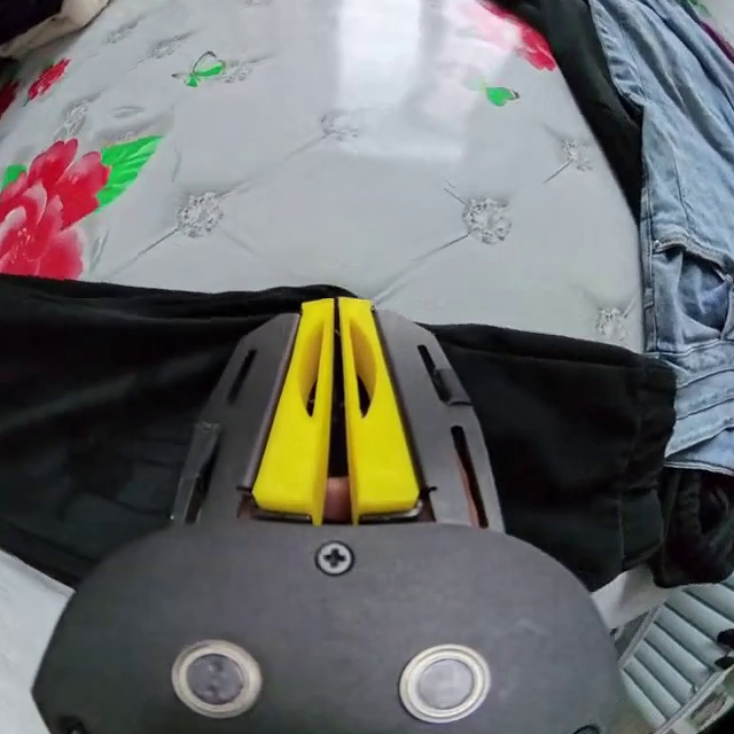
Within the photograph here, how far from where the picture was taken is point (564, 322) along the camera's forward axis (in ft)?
0.633

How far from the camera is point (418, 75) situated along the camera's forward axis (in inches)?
7.33

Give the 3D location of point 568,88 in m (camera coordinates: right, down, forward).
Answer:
(0.205, -0.243, 0.197)

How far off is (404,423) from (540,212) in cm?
19.8

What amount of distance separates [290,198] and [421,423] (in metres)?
0.166

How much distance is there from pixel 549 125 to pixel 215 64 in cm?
29.4

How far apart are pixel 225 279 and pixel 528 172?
22.4 cm

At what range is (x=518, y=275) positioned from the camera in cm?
19.0

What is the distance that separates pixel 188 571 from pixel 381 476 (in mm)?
41

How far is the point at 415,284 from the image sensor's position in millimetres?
184

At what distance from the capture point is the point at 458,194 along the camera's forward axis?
187 millimetres

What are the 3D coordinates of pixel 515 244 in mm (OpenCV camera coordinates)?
(99, -75, 190)

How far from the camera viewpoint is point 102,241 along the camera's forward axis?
6.67 inches

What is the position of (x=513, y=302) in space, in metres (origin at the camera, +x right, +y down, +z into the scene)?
(0.092, -0.037, 0.189)

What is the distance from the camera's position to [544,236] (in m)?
0.192

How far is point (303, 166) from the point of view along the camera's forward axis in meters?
0.179

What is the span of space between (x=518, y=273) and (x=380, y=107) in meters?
0.153

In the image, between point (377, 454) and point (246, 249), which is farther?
point (246, 249)

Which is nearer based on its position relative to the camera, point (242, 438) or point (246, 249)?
point (242, 438)

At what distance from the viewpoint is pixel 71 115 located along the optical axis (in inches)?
6.44
